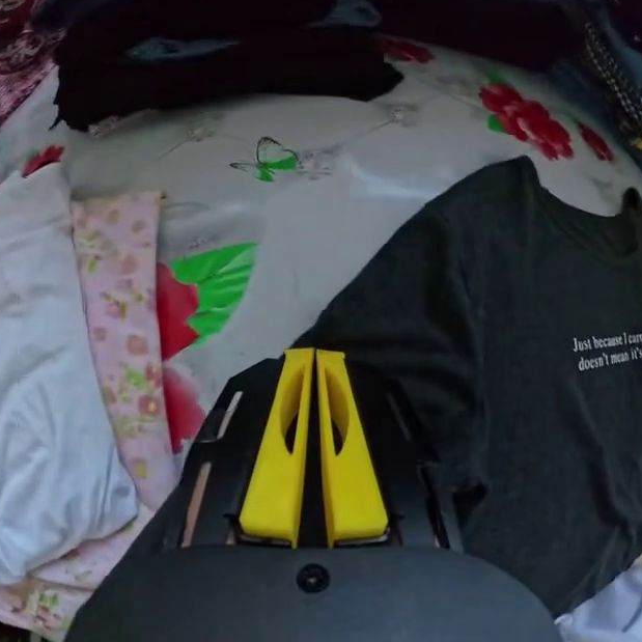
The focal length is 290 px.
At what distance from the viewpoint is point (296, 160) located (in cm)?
22.7

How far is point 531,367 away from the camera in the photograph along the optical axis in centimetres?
18.6

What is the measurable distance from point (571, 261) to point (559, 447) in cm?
17.2

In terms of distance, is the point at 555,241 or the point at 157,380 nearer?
the point at 157,380

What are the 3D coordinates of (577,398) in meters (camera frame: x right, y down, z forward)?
(0.214, 0.059, 0.181)

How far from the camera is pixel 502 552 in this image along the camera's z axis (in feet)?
0.509

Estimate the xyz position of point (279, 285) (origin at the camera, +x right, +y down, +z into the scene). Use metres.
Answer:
(-0.028, -0.025, 0.200)

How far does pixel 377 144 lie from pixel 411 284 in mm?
144

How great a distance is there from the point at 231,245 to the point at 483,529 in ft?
0.923

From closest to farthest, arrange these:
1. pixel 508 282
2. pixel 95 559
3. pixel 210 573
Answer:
pixel 210 573 < pixel 95 559 < pixel 508 282

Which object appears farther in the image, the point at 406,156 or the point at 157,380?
the point at 406,156

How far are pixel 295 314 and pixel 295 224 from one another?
0.228ft

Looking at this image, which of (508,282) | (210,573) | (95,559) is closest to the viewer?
(210,573)

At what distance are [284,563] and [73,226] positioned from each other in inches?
10.45

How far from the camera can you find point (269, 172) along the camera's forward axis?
0.223 meters

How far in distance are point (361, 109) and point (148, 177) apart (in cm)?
21.0

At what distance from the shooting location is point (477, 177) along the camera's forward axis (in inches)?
8.67

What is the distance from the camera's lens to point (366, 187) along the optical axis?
0.735 ft

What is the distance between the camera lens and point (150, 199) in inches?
7.75

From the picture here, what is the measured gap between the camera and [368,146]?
236 mm

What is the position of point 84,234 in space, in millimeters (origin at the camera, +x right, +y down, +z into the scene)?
(-181, -71, 177)

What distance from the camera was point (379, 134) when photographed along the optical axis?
0.790 ft

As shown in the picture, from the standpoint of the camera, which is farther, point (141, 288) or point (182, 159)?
point (182, 159)
